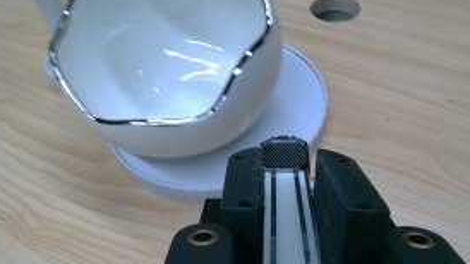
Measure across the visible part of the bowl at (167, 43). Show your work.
Actual span ≈ 13.1 cm
Edge pixels: (50, 60), (280, 60)
Span in the image = 280 - 50 = 230 px
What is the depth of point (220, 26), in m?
0.265
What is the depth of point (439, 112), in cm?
27.9
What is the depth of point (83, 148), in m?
0.285
